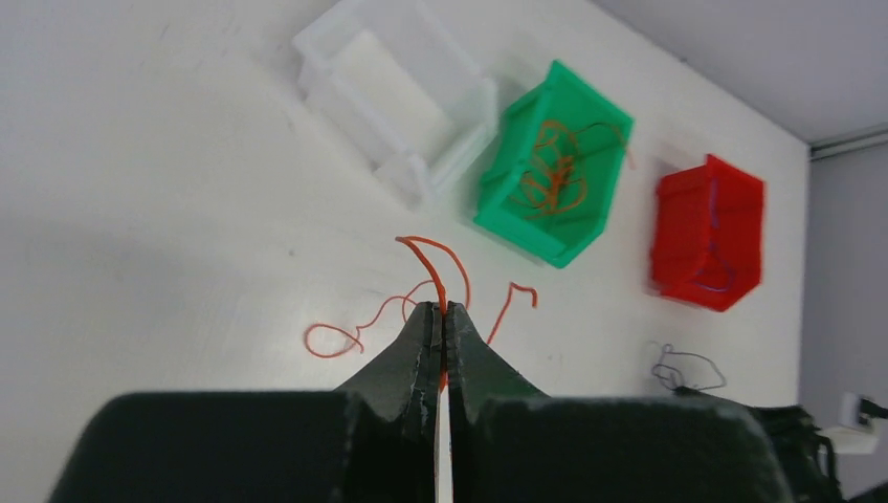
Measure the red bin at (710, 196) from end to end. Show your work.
Real span ≈ 19.3 cm
Opposite edges: (704, 306), (709, 155)
Span in pixels = √((709 − 704)² + (306 − 155)²) = 151 px
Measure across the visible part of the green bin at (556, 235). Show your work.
Real span ≈ 18.5 cm
Opposite edges: (526, 249), (585, 83)
Span in pixels = √((585 − 526)² + (249 − 83)²) = 176 px
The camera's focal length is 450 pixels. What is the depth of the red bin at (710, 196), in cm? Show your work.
Depth = focal length × real span ÷ span in pixels = 450 × 19.3 ÷ 151 = 57.5 cm
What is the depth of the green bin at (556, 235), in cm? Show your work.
Depth = focal length × real span ÷ span in pixels = 450 × 18.5 ÷ 176 = 47.3 cm
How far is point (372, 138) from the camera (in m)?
0.404
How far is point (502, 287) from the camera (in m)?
0.502
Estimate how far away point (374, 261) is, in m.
0.444
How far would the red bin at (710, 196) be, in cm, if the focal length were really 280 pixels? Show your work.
Depth = focal length × real span ÷ span in pixels = 280 × 19.3 ÷ 151 = 35.8 cm
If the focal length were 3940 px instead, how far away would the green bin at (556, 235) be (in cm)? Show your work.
Depth = focal length × real span ÷ span in pixels = 3940 × 18.5 ÷ 176 = 414.1 cm
